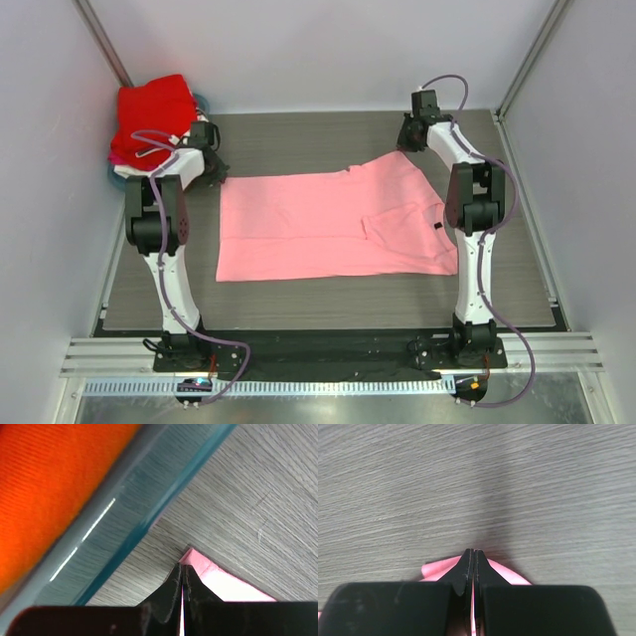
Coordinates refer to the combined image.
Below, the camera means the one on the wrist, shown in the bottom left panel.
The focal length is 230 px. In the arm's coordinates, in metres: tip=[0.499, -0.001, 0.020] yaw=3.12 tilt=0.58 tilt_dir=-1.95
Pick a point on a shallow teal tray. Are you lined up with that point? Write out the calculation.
Shallow teal tray: pixel (147, 498)
Where the gripper would land: (181, 565)
Error right in the picture ~ -0.020 m
Error up in the picture ~ 0.045 m
Picture right, in the arm's axes = (cos(yaw), sin(yaw)) = (cos(3.12), sin(3.12)) = (-1.000, 0.022)
Picture up, in the arm's axes = (-sin(yaw), cos(yaw)) = (-0.022, -1.000)
Move = error right * picture right + error up * picture up = -0.020 * (-1.000, 0.022) + 0.045 * (-0.022, -1.000) = (0.019, -0.045) m
New position = tip + move = (0.499, -0.001) + (0.019, -0.045) = (0.518, -0.046) m
Distance to move = sqrt(0.019**2 + (-0.045)**2) = 0.049 m
Lined up (within 0.02 m)? 0.049 >= 0.02, so no
